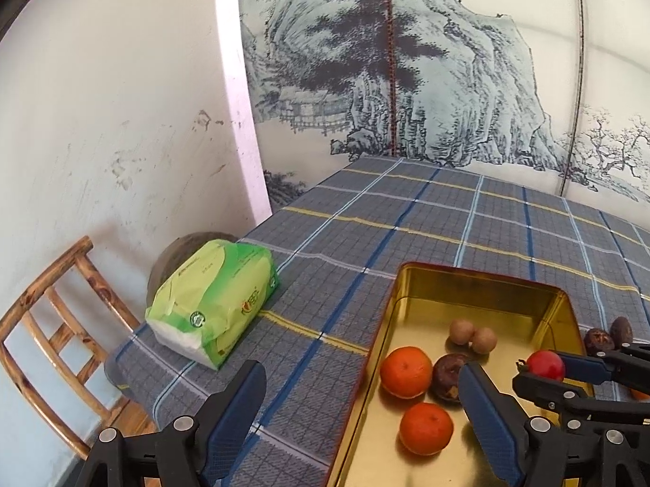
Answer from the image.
Which side of the image would the green packet at <206, 305> move toward on its way to the orange fruit at <405, 369>, the left or the right? Right
Which side of the dark brown fruit at <444, 384> is the green packet at <206, 305> on in the image, left or right? Left
Is the width of the orange fruit at <405, 369> greater than 69 millimeters? No
Toward the dark brown fruit at <444, 384>, does the green packet at <206, 305> need to move up or down in the image? Down
